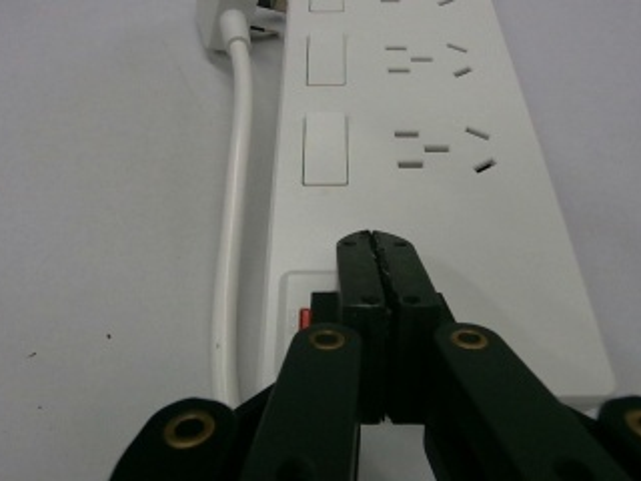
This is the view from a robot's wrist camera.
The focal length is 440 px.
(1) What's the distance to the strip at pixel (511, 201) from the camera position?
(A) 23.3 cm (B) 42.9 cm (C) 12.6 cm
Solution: (C)
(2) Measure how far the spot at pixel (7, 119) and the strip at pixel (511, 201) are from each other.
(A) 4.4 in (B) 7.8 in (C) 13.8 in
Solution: (B)
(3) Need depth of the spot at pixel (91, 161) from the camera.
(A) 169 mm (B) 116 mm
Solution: (A)
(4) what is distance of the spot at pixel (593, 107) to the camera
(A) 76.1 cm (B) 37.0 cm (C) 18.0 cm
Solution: (C)
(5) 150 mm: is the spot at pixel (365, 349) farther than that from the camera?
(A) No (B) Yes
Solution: (A)
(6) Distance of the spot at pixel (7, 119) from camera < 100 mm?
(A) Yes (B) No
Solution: (B)
